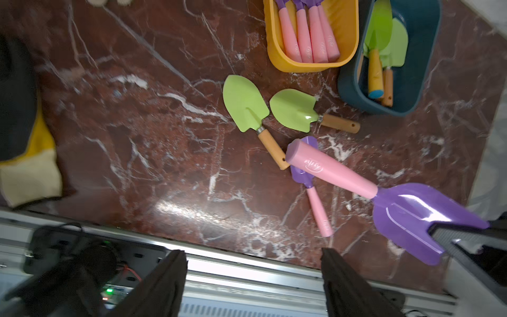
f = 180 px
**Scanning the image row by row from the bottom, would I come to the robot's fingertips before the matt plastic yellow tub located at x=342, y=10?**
yes

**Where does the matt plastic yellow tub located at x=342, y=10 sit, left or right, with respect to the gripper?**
right

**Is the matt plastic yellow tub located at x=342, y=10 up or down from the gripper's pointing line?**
up

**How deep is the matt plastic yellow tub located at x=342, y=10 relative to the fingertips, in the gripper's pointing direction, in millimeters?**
about 352 millimeters

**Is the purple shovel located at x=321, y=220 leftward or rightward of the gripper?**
right

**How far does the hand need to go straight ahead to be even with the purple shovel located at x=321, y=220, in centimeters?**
about 21.4 centimeters

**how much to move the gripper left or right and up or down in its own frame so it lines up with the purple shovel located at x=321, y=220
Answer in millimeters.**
144 millimeters to the right / 190 millimeters down

